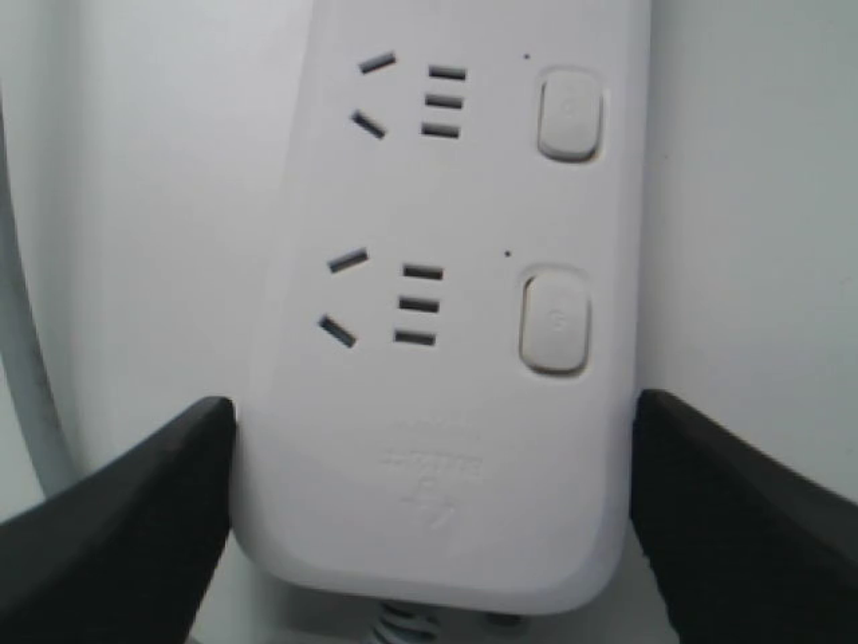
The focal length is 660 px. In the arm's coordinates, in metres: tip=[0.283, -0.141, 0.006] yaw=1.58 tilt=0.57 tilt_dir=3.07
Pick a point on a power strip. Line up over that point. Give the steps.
Power strip: pixel (429, 443)
Where the gripper would land: (436, 468)
Offset right in the image ≈ -0.002 m
Offset up in the image ≈ 0.004 m
Image right, in the arm's axes = (cos(yaw), sin(yaw)) = (cos(1.58), sin(1.58)) = (-0.009, 1.000)
Image up, in the arm's axes = (-sin(yaw), cos(yaw)) = (-1.000, -0.009)
Move = offset right × image right + offset up × image up = -0.002 × (-0.009, 1.000) + 0.004 × (-1.000, -0.009) = (-0.004, -0.002) m
Target = tip + move = (0.283, -0.141) + (-0.004, -0.002) = (0.279, -0.143) m
Distance to move = √((-0.004)² + (-0.002)²) = 0.004 m
Lined up already (within 0.02 m)? 0.004 < 0.02, so yes
